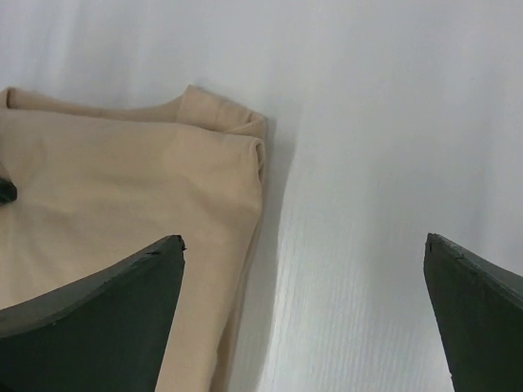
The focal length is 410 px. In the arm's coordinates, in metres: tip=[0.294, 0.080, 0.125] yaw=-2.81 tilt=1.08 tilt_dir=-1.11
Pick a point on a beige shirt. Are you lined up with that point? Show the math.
Beige shirt: pixel (106, 186)
Going straight down, the gripper lands at: (347, 255)
Gap right in the picture ≈ -0.182 m
Gap up in the picture ≈ 0.055 m
Picture right, in the arm's axes = (cos(yaw), sin(yaw)) = (cos(-2.81), sin(-2.81)) = (-0.946, -0.326)
Picture up, in the arm's axes = (-sin(yaw), cos(yaw)) = (0.326, -0.946)
Move = gap right * picture right + gap up * picture up = -0.182 * (-0.946, -0.326) + 0.055 * (0.326, -0.946) = (0.190, 0.007) m
New position = tip + move = (0.294, 0.080) + (0.190, 0.007) = (0.484, 0.087) m
Length of the move = sqrt(0.190^2 + 0.007^2) = 0.190 m
Lined up (within 0.02 m)? 0.190 >= 0.02, so no
